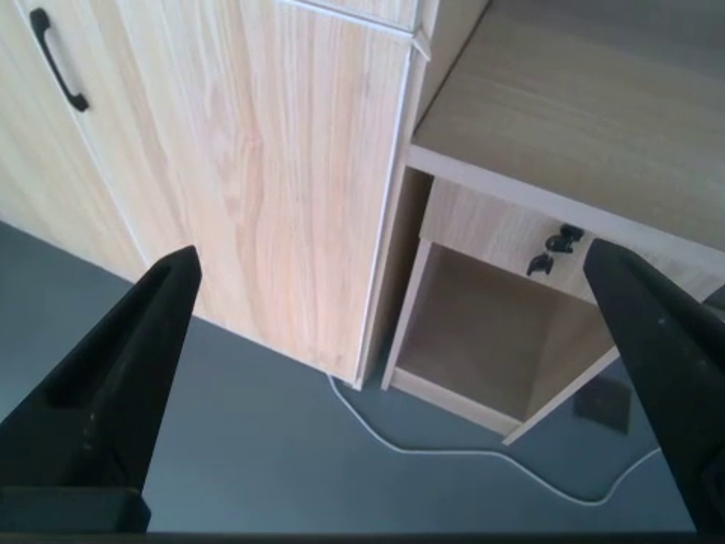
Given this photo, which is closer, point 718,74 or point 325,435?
point 718,74

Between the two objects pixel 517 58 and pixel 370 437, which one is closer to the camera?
pixel 517 58

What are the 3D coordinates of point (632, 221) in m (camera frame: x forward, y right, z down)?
(0.437, 0.236, -0.043)

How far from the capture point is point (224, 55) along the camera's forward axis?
460 millimetres

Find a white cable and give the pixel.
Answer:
[467, 452]

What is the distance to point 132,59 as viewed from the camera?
508mm

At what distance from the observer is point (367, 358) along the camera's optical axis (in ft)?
2.91

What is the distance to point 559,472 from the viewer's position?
991 millimetres

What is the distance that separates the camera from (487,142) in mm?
477

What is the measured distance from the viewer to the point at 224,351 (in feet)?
3.52

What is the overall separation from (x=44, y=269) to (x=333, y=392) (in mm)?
754

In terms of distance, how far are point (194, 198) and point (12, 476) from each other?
629 mm

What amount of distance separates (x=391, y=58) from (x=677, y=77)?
1.208 feet

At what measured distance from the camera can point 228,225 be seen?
0.68 meters

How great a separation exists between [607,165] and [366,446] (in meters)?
0.72

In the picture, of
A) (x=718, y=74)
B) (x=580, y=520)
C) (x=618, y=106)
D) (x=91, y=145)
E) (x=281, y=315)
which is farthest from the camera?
(x=580, y=520)

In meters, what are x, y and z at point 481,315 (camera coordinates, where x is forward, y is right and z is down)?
(1.028, 0.249, 0.092)

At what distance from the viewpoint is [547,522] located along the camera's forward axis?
938mm
